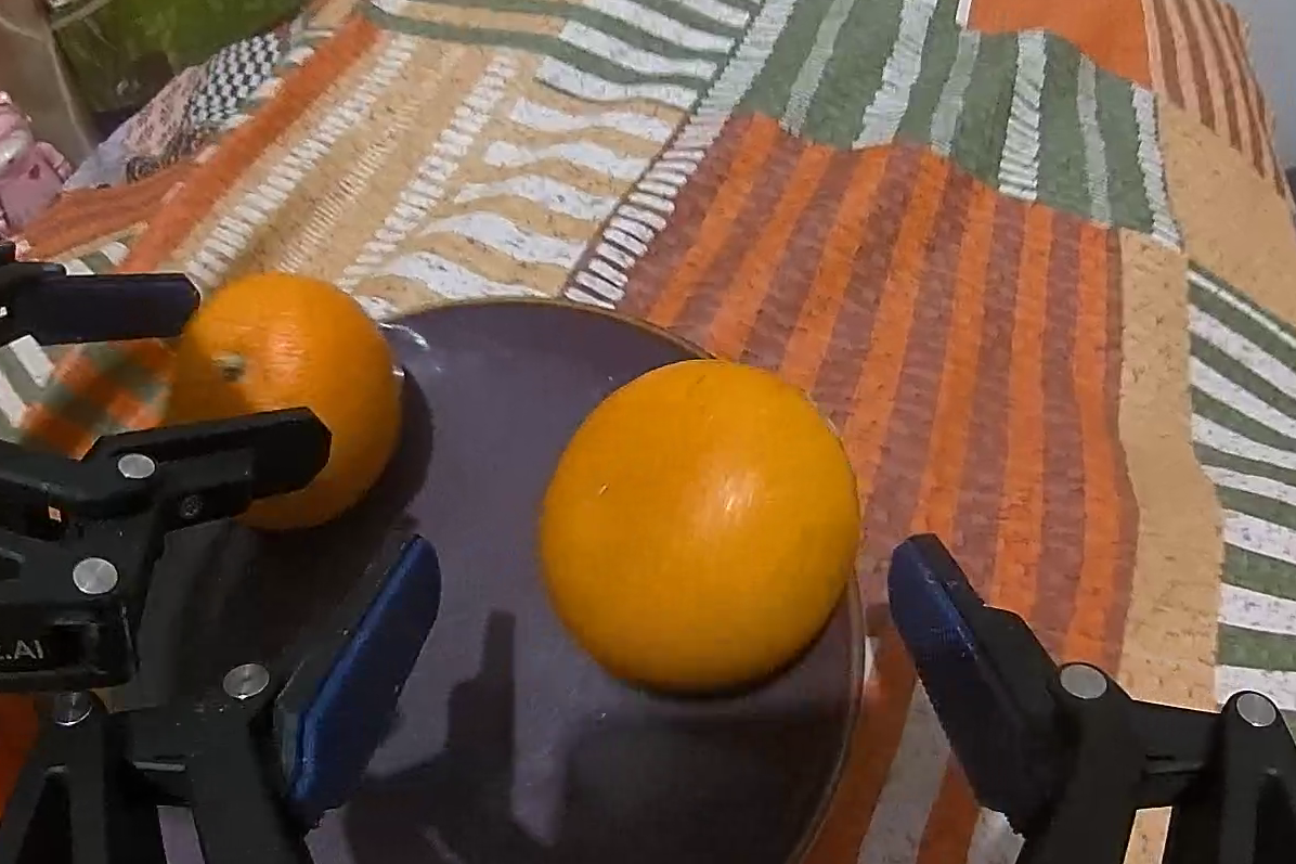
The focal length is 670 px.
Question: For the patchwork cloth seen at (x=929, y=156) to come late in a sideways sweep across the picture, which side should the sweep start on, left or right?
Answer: left

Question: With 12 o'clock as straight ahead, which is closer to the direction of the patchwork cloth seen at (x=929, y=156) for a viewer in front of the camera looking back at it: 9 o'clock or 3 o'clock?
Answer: 9 o'clock

